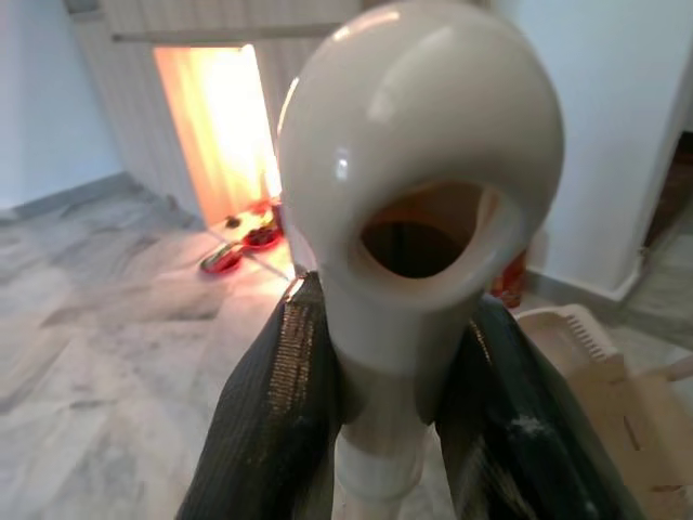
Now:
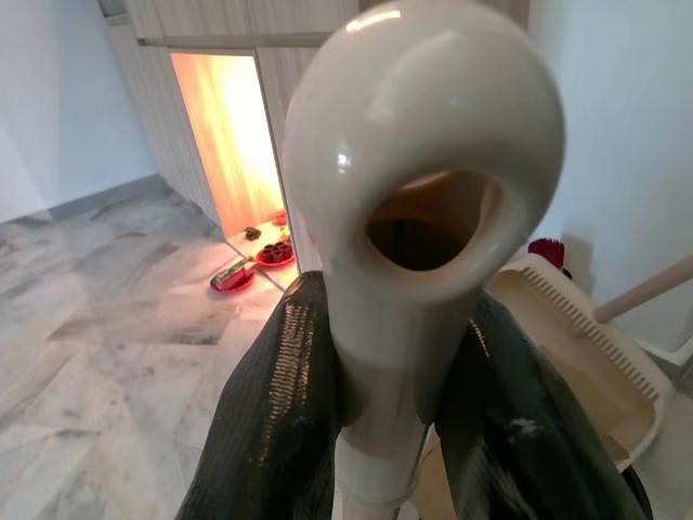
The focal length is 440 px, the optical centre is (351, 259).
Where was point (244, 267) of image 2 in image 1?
[231, 250]
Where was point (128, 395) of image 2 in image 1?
[137, 368]
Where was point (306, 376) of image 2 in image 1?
on the gripper
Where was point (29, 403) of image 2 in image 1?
[35, 383]
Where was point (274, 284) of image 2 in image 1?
[262, 264]
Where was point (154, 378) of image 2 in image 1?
[159, 351]
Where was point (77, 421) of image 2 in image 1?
[89, 394]
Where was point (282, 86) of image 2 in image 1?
[279, 73]
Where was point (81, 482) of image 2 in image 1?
[106, 443]
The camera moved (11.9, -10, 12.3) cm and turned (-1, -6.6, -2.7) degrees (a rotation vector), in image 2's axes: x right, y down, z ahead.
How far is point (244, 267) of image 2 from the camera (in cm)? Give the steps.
In image 1: (231, 250)
Lens distortion: small
Without the rotation = (231, 250) rotated by (1, 6.6, 2.7) degrees = (285, 238)
Parallax in x = 285 - 244 = 41 px
Pixels from centre = 285 - 351 = -66 px
Depth = (focal length × move right - pixels from centre × move ahead) / parallax = (440 × 11.9 - (-66) × 12.3) / 41 = (5236 - (-811.8)) / 41 = 6047.8 / 41 = 147.5 cm
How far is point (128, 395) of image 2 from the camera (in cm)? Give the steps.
In image 1: (137, 368)
Lens distortion: small
Without the rotation = (137, 368) rotated by (1, 6.6, 2.7) degrees = (193, 346)
Parallax in x = 193 - 128 = 65 px
Pixels from centre = 193 - 351 = -158 px
Depth = (focal length × move right - pixels from centre × move ahead) / parallax = (440 × 11.9 - (-158) × 12.3) / 65 = (5236 - (-1943.4)) / 65 = 7179.4 / 65 = 110.5 cm
